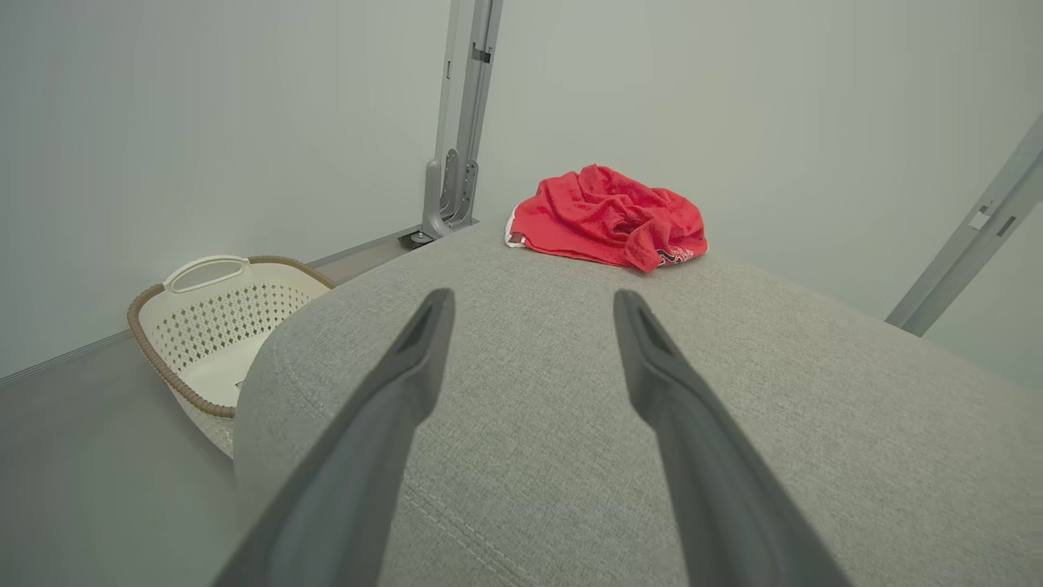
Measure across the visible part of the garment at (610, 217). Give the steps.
Real span: about 22.6 cm
Opposite edges: (524, 200), (706, 236)
Span in pixels = sqrt((706 - 524)^2 + (236 - 200)^2) = 186 px
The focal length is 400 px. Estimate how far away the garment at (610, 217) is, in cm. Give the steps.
Distance = focal length * real span / span in pixels = 400 * 22.6 / 186 = 48.6 cm
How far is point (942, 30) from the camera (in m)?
0.551
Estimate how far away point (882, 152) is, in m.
0.639
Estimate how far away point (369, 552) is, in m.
0.061
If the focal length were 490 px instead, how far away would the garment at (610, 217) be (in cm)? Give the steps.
Distance = focal length * real span / span in pixels = 490 * 22.6 / 186 = 59.5 cm
